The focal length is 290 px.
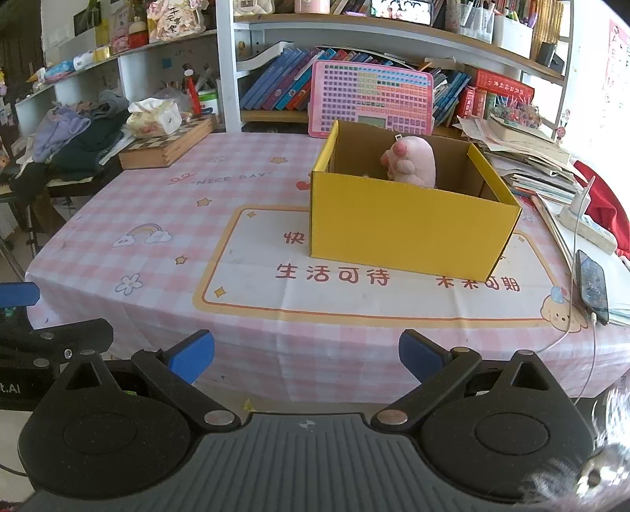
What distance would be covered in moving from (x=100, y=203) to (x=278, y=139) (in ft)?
1.500

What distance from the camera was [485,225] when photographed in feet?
0.950

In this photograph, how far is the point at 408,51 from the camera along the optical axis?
710 millimetres

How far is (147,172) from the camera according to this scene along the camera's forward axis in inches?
23.19

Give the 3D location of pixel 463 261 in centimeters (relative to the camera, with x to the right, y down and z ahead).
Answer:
(19.8, -0.1, 33.1)

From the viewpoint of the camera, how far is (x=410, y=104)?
2.147ft

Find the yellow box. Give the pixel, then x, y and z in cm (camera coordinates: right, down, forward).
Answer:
(406, 232), at (11.5, -3.4, 32.2)

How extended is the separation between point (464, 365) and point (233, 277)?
12.12 inches

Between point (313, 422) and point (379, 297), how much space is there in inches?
11.26

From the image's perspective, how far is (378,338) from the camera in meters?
0.289

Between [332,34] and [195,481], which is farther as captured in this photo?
[332,34]

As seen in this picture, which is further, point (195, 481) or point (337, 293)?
point (337, 293)

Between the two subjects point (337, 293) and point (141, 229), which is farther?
point (141, 229)

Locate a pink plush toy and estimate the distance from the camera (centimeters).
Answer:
(412,164), 39.3 centimeters

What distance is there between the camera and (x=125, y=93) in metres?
0.745

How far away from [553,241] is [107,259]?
2.574ft

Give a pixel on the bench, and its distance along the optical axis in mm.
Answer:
[165,221], 441 mm

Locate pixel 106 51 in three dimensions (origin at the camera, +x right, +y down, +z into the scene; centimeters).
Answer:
(-69.6, -73.6, 64.0)

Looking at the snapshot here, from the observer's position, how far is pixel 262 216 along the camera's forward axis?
17.59 inches

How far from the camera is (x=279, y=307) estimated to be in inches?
12.55
